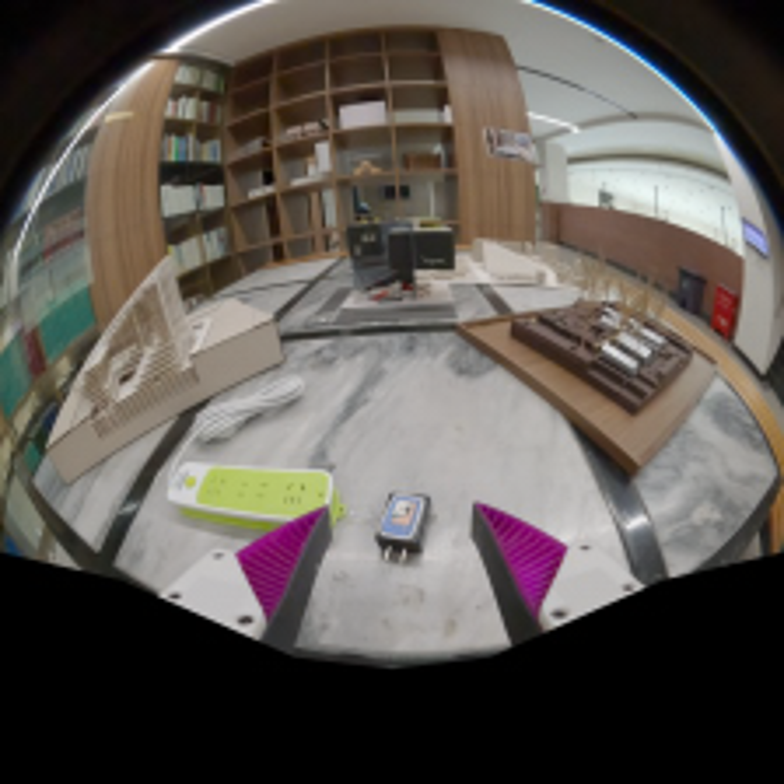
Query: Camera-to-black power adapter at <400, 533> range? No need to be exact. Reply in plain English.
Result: Looks like 23 cm.
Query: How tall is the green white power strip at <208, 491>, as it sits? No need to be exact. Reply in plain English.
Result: It's 3 cm tall.
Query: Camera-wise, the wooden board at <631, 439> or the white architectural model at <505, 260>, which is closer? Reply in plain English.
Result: The wooden board is in front.
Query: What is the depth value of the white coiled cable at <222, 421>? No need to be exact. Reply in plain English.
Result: Roughly 37 cm.
